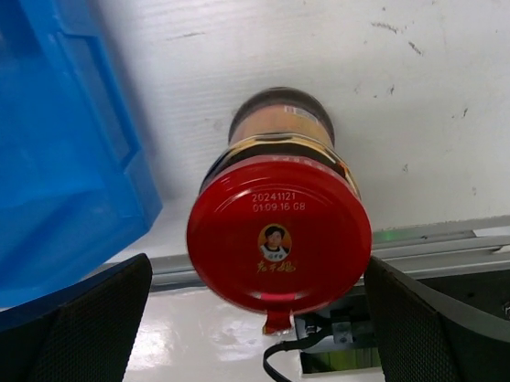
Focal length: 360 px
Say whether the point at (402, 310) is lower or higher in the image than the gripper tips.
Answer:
lower
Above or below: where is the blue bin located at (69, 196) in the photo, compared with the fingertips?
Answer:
above
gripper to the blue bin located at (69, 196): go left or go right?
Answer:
left
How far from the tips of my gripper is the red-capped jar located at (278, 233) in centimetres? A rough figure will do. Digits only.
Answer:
3
